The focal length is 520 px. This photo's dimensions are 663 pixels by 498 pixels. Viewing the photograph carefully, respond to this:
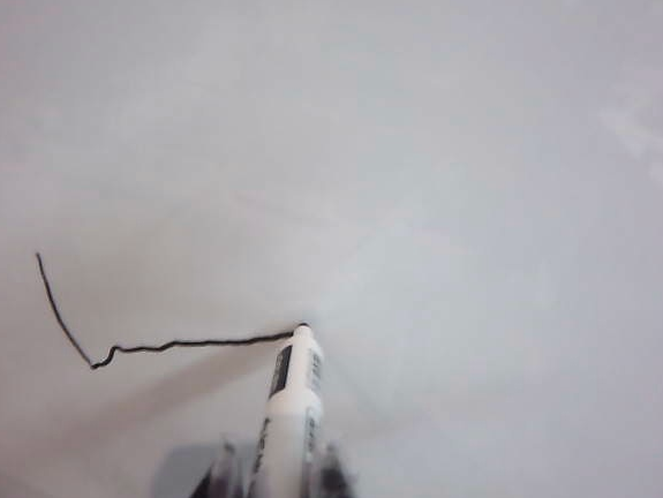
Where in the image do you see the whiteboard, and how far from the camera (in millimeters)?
(472,152), 159 millimeters

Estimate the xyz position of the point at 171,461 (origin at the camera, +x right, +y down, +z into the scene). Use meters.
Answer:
(-0.073, 0.097, 0.238)

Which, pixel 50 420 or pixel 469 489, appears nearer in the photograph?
pixel 469 489

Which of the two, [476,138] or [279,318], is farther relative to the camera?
[279,318]

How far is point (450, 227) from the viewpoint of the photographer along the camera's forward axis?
0.168 metres

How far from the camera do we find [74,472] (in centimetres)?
25.6

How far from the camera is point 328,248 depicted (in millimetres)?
182

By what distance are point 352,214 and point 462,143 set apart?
4.2cm

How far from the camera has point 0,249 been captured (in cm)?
21.6

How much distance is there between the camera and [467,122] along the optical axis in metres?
0.156

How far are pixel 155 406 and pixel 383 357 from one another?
0.353 ft

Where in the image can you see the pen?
(288, 409)

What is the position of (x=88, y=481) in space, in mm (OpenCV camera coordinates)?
(-119, 114, 256)

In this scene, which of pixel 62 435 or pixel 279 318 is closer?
pixel 279 318

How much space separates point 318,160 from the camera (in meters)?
0.171

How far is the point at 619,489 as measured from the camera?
181mm

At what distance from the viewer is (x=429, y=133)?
16.0 centimetres

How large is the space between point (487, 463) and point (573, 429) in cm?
3.3

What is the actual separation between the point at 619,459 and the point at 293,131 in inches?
6.08
